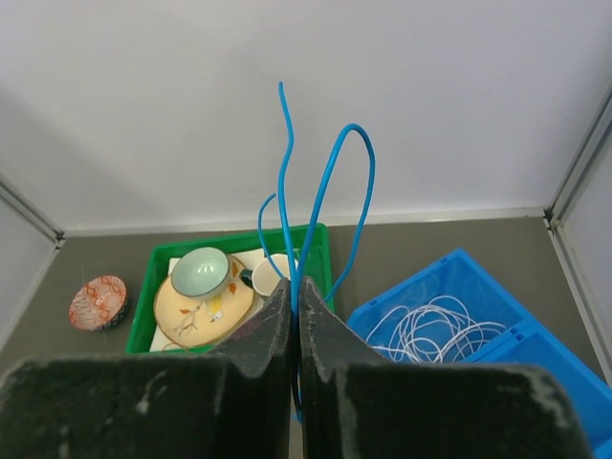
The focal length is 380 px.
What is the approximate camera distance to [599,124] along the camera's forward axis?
1.955ft

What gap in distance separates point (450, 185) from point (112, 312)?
709 millimetres

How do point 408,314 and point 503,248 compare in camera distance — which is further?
point 503,248

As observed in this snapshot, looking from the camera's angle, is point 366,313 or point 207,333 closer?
point 366,313

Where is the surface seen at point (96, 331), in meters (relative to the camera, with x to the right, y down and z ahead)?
(-0.428, 0.201, 0.757)

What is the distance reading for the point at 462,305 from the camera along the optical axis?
0.650m

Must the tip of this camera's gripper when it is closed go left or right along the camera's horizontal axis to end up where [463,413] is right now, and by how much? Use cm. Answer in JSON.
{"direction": "right", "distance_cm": 1.7}

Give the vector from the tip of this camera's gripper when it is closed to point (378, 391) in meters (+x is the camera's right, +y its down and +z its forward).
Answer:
(0.010, -0.007, -0.117)

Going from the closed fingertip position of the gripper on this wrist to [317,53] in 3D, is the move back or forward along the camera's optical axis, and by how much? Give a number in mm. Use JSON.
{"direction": "forward", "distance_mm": 412}

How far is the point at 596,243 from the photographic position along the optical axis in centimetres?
65.5

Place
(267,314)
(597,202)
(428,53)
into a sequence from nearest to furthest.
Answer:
1. (267,314)
2. (428,53)
3. (597,202)

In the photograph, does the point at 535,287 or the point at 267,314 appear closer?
the point at 267,314

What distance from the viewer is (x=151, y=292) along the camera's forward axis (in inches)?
28.91

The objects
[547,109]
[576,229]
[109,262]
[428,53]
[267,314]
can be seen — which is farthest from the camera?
[109,262]

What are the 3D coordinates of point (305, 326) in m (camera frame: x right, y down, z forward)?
(0.000, 0.024, 0.096)

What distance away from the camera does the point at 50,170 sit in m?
0.808

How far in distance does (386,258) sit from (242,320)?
30.5 cm

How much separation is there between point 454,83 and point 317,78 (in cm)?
21.4

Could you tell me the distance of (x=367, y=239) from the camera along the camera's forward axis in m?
0.786

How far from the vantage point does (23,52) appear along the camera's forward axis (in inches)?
23.56

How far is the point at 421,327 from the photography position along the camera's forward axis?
2.107 feet

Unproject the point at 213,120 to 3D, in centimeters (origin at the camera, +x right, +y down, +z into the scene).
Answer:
(-16.6, -20.1, 67.3)

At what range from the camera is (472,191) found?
0.751 metres

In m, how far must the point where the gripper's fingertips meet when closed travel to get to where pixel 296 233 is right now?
0.616

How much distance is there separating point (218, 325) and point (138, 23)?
19.99 inches

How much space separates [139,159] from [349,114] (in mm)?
435

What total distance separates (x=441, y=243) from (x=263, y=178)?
1.258 ft
